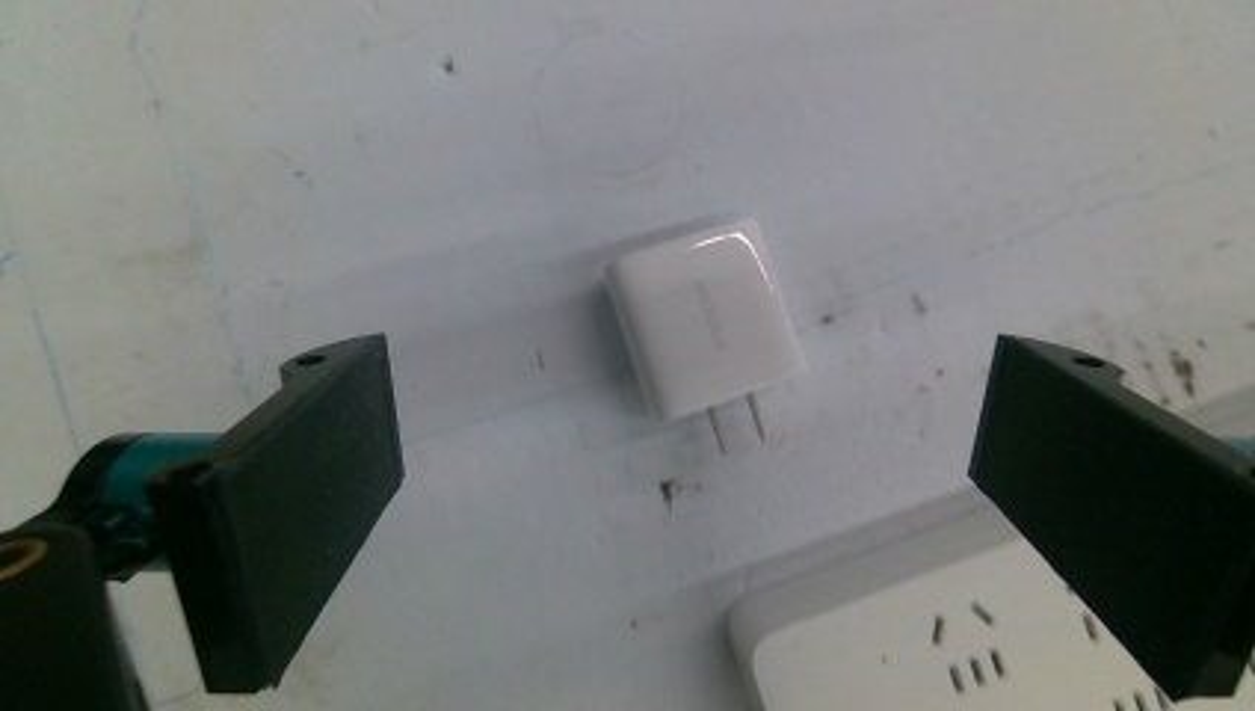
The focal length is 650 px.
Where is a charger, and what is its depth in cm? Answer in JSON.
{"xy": [705, 321], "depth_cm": 17.7}
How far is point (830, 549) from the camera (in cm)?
20.2
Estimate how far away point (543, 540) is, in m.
0.196
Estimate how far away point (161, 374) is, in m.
0.193
